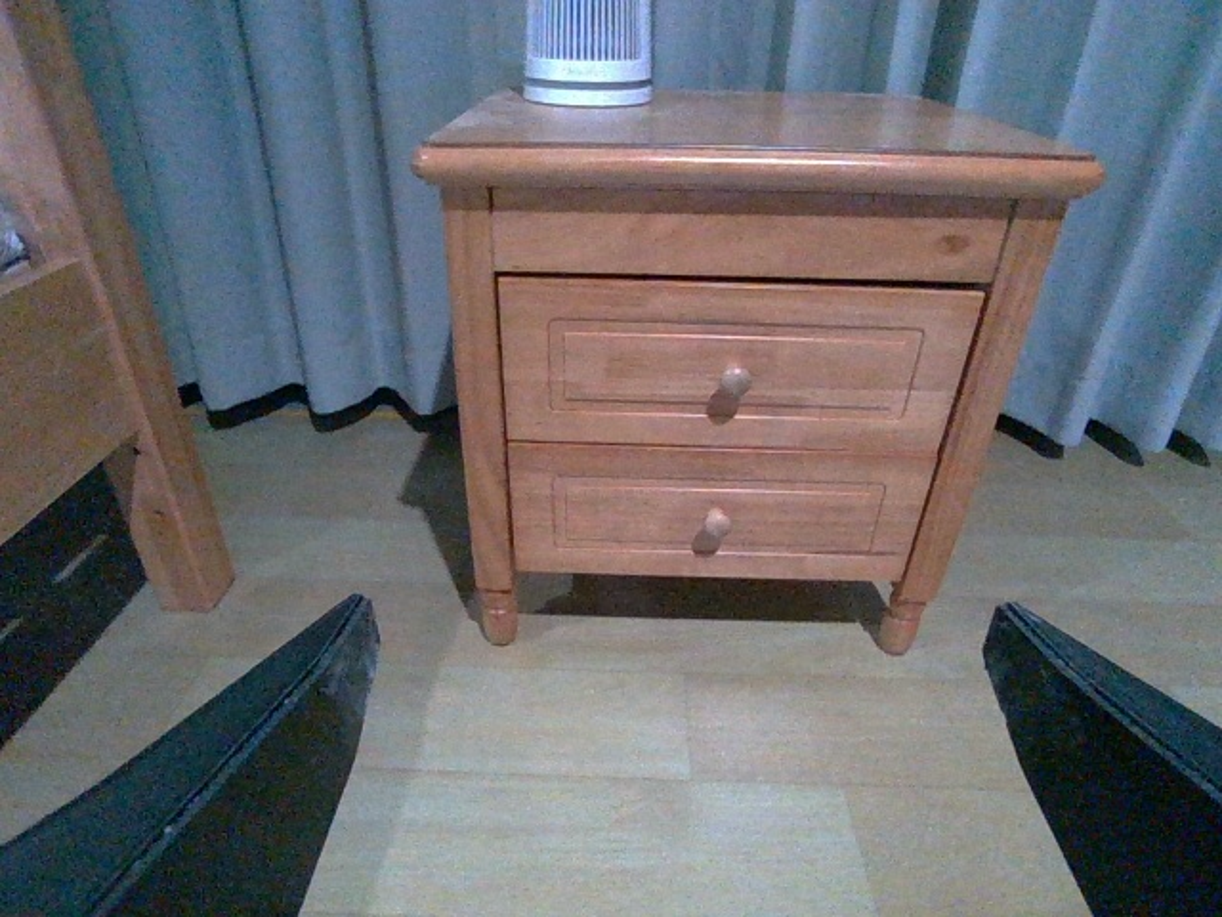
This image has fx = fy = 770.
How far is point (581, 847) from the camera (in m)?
0.601
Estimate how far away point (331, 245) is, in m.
0.979
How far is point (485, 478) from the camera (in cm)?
65.1
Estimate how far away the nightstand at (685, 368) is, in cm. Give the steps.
Real size ≈ 42.5 cm
Edges: (458, 363), (1009, 377)
Apparent size = √((1009 − 458)² + (377 − 363)²) = 551 px
Distance from the camera = focal length × real size ÷ apparent size = 770 × 42.5 ÷ 551 = 59.4 cm
